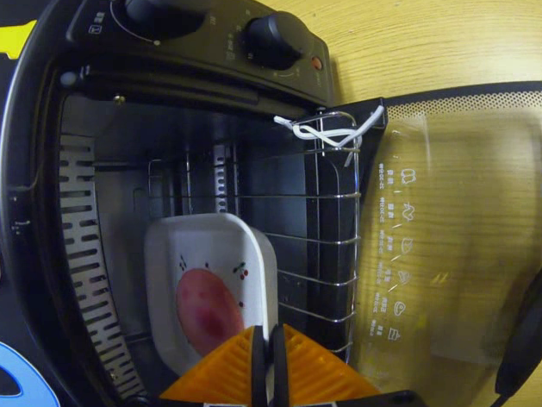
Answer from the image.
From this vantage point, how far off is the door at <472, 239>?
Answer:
139 mm
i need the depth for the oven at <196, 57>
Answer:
99 mm
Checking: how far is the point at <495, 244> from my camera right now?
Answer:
128 mm
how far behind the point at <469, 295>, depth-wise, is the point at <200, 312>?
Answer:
56 mm
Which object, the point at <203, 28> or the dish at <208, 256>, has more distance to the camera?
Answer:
the dish at <208, 256>
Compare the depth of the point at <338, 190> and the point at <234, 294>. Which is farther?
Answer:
the point at <234, 294>
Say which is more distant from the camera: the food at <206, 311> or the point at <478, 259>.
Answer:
the food at <206, 311>
